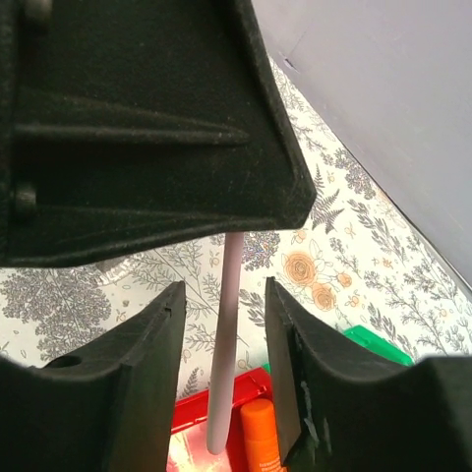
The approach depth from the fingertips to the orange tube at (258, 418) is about 7 millimeters.
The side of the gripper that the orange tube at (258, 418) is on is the right.
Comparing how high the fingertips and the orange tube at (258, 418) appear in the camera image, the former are higher.
